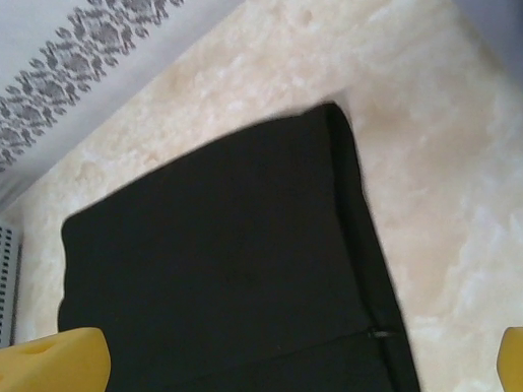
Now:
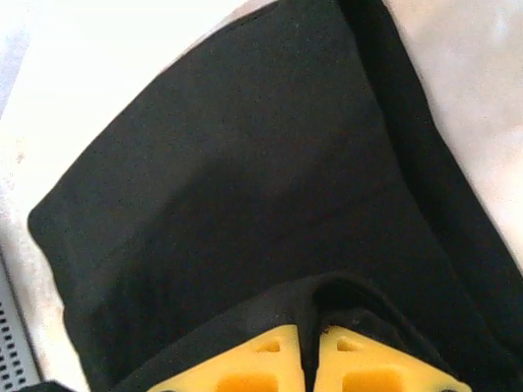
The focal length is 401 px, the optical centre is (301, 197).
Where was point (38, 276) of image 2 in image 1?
[51, 274]
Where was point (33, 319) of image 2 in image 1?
[26, 312]
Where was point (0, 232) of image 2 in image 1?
[28, 235]
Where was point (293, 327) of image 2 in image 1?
moved
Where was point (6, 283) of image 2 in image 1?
[14, 279]
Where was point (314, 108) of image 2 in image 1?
[321, 164]
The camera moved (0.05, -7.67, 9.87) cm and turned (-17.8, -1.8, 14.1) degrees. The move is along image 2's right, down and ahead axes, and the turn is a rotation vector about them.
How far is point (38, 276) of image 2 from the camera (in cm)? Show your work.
In image 1: (51, 274)
Lens distortion: small
Corrected for the turn = (51, 274) rotated by (17.8, 1.8, -14.1) degrees = (86, 204)
Disparity in y = 204 - 276 = -72 px
Pixels from centre = 204 - 197 = 7 px
Depth = (focal length * move down - pixels from centre * move ahead) / disparity = (401 * (-7.67) - 7 * 9.87) / (-72) = (-3075.67 - 69.09) / (-72) = -3144.76 / (-72) = 43.7 cm
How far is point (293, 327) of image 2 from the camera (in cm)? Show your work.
In image 1: it moved, so can't triangulate
Depth ≈ 8.9 cm
